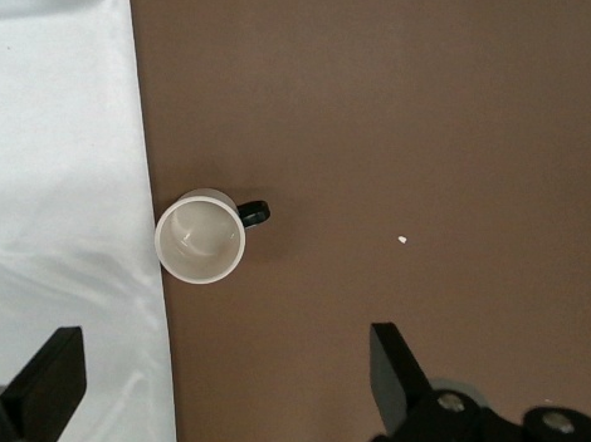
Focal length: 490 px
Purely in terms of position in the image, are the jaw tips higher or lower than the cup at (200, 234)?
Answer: Lower.
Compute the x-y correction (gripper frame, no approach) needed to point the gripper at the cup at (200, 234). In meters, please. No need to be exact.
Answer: Left 0.06 meters / down 0.08 meters.
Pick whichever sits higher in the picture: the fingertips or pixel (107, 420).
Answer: The fingertips.
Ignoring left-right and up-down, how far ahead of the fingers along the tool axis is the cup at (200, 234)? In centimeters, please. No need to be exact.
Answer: 42 centimeters.
